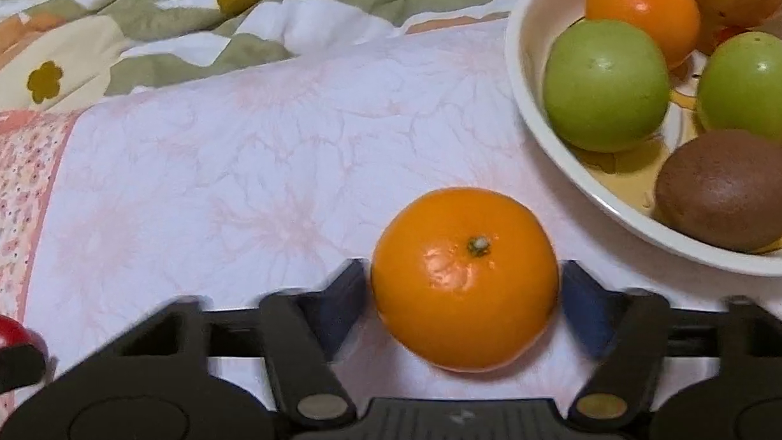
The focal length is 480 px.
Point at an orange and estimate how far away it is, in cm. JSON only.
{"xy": [466, 277], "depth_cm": 11.4}
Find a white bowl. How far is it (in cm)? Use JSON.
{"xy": [550, 4], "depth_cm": 22.6}
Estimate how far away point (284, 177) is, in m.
0.20
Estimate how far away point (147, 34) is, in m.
0.54
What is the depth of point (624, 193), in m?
0.18
